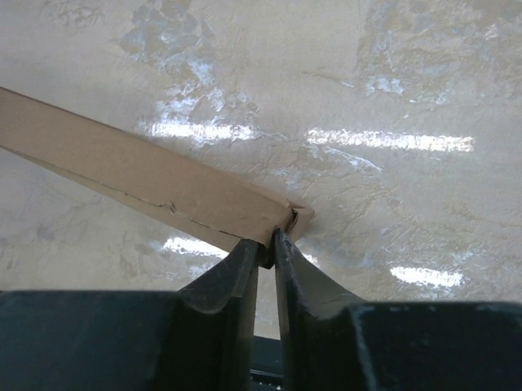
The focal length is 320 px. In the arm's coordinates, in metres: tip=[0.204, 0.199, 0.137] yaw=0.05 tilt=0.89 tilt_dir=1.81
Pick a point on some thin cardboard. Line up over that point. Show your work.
Thin cardboard: at (196, 199)
Spot straight below the gripper: (264, 238)
Error right in the picture ≈ -0.031 m
Error up in the picture ≈ 0.019 m
Picture right, in the arm's axes = (cos(yaw), sin(yaw)) = (cos(0.05), sin(0.05)) = (0.999, 0.050)
Picture up, in the arm's axes = (-sin(yaw), cos(yaw)) = (-0.050, 0.999)
Move = error right × picture right + error up × picture up = -0.031 × (0.999, 0.050) + 0.019 × (-0.050, 0.999) = (-0.032, 0.017) m
New position = tip + move = (0.204, 0.199) + (-0.032, 0.017) = (0.172, 0.216) m
Distance to move = √((-0.032)² + 0.017²) = 0.036 m
Lined up before the move (within 0.02 m)? 0.036 ≥ 0.02, so no
